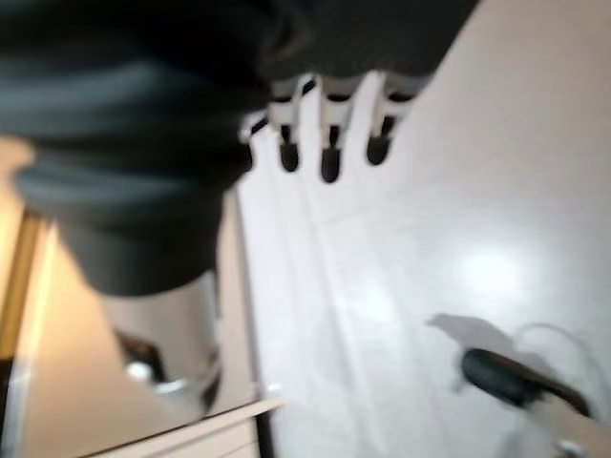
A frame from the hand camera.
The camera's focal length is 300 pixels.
From the viewpoint of this shot, is the point at x=107, y=74 under 5.4 cm away?
=> no
From the viewpoint of this shot, is the point at x=22, y=74 under 4 cm away?
=> no
From the viewpoint of this shot, is the point at x=312, y=239 under 60 cm away?
=> no
From the viewpoint of this shot, is the point at x=402, y=202 under 40 cm away?
=> no
From the viewpoint of this shot, is the point at x=291, y=241 under 50 cm away?
=> no
From the viewpoint of this shot, is the point at x=330, y=305 under 52 cm away?
=> no
